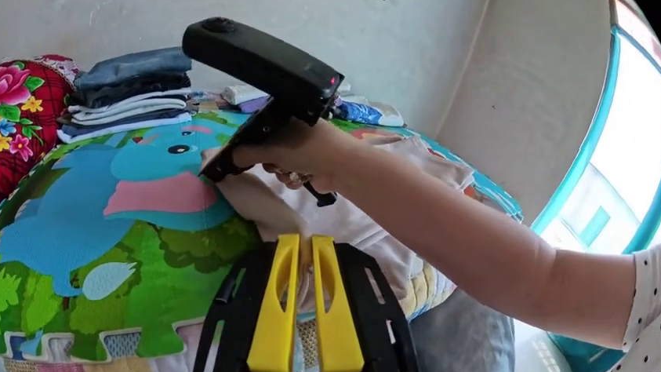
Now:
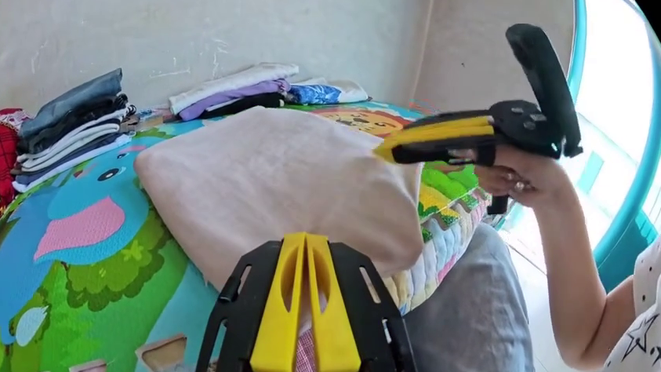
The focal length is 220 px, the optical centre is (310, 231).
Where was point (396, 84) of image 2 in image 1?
[427, 114]
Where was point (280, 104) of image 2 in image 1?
[329, 116]
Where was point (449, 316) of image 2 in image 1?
[451, 325]
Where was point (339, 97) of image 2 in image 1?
[380, 120]
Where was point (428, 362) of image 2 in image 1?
[429, 361]
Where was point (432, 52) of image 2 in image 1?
[466, 89]
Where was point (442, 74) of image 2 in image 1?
[471, 112]
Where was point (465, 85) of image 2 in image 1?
[490, 127]
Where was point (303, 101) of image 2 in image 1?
[349, 118]
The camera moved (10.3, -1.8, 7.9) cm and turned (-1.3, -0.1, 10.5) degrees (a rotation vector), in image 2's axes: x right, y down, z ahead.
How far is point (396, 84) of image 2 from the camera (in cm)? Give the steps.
Match in image 1: (427, 114)
Lens distortion: too large to triangulate
Depth by eye ≈ 143.1 cm
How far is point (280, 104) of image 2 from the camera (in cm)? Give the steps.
Match in image 1: (329, 116)
Lens distortion: too large to triangulate
Depth by eye ≈ 76.8 cm
